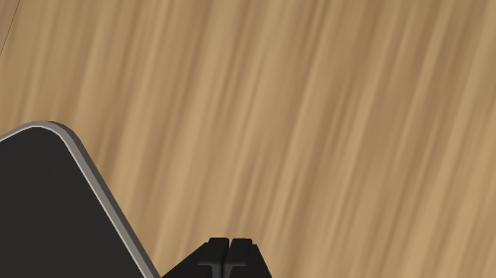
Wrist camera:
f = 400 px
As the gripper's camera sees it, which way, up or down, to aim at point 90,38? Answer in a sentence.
Move up in the image.

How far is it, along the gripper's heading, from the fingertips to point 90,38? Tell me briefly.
Around 0.8 centimeters forward.

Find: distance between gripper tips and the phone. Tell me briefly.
My estimate: 5.5 centimeters.

